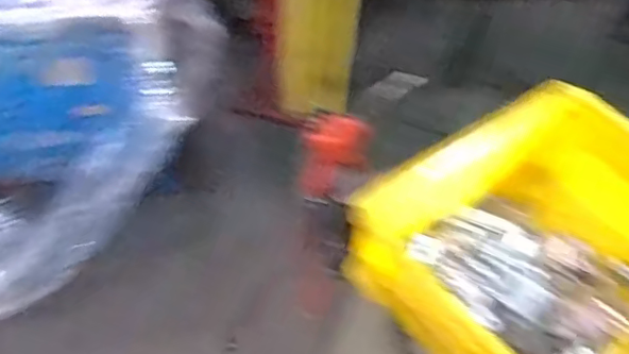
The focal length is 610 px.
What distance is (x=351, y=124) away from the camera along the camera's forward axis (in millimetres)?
736

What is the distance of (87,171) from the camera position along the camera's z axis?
65.36 inches

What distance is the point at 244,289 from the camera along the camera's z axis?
1.82 metres

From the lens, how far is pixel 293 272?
1.79 metres

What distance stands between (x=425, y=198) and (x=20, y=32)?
1.29 metres

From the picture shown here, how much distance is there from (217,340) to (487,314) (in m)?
1.36

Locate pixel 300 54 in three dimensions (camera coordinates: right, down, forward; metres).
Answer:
(-0.016, -0.137, 0.693)

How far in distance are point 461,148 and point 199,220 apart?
1.27 metres

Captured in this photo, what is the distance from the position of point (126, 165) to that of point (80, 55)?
0.31 m

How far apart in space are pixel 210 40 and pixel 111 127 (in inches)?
17.75

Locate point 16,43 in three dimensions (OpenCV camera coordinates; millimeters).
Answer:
(-754, -337, 1551)

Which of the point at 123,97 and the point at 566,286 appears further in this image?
the point at 123,97

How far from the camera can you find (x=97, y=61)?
164.1cm

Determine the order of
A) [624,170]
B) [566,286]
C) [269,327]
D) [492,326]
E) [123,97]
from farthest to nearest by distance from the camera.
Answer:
1. [269,327]
2. [123,97]
3. [624,170]
4. [566,286]
5. [492,326]

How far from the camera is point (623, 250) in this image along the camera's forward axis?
716mm

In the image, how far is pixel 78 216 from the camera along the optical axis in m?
1.69

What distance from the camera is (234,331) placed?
5.951 ft

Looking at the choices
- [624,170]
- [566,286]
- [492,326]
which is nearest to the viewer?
[492,326]

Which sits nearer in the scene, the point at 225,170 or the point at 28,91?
the point at 28,91

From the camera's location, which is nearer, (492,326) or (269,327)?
(492,326)

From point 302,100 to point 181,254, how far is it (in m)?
1.22

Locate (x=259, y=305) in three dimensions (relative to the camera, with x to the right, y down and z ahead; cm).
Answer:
(-16.5, 38.8, 180.9)

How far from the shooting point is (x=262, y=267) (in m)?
1.82
